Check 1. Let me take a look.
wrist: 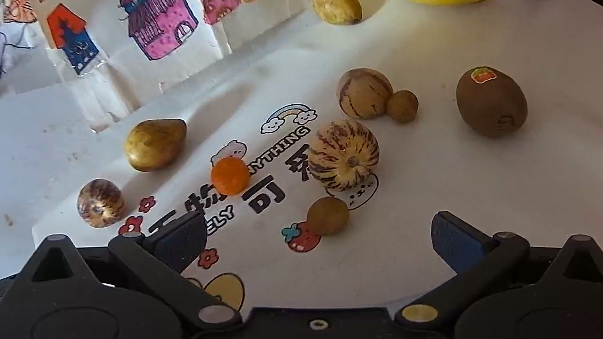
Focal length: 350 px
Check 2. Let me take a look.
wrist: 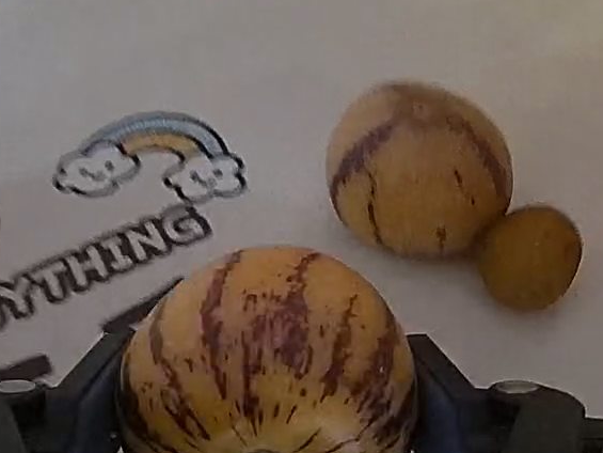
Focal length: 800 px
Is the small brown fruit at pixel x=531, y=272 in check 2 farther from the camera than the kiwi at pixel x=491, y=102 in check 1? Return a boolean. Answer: false
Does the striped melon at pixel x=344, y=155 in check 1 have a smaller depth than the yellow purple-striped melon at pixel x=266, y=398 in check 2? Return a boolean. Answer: false
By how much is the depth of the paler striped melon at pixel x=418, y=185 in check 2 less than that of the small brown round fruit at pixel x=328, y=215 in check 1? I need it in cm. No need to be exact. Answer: 4 cm
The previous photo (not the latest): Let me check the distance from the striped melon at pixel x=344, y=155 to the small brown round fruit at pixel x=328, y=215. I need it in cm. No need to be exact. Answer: roughly 4 cm
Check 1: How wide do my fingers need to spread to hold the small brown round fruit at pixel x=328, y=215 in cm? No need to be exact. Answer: roughly 3 cm
